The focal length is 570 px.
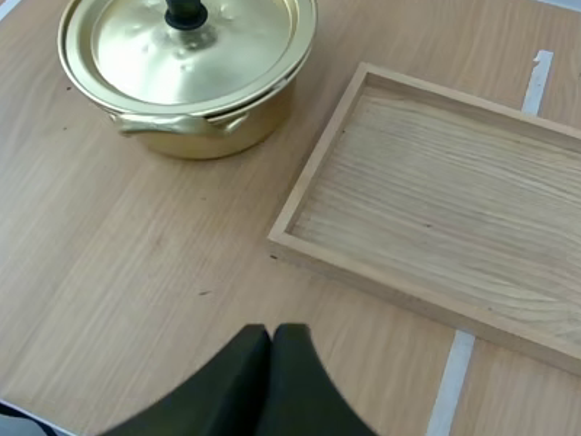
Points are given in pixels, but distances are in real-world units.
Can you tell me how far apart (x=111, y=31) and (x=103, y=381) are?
0.741 ft

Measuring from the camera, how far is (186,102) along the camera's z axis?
34.5cm

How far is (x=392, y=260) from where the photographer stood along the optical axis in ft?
1.168

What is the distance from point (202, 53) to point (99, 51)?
0.072 meters

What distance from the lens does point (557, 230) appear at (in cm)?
35.7

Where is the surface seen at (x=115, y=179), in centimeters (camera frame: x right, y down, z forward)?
(-12.4, -2.8, 41.1)

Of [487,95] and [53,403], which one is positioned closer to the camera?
[53,403]

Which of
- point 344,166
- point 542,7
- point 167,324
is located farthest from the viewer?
point 542,7

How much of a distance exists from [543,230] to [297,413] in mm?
324

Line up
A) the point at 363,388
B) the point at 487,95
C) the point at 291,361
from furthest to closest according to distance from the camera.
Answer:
the point at 487,95, the point at 363,388, the point at 291,361

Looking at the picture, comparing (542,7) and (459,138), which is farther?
(542,7)

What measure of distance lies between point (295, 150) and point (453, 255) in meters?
0.137

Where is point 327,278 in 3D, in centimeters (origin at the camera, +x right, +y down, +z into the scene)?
(2.4, 3.8, 36.3)

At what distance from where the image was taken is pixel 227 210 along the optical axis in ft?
1.287

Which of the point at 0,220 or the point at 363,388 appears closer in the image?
the point at 363,388

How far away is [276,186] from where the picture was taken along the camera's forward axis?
1.308ft

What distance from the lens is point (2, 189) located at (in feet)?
1.358

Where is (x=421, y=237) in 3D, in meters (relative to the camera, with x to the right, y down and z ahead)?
(0.086, 0.013, 0.362)

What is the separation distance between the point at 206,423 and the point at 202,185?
337 millimetres

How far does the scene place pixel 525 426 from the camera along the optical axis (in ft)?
1.021

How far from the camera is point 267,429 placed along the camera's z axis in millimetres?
75

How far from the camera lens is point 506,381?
32.3 centimetres

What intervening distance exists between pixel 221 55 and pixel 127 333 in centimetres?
18.3
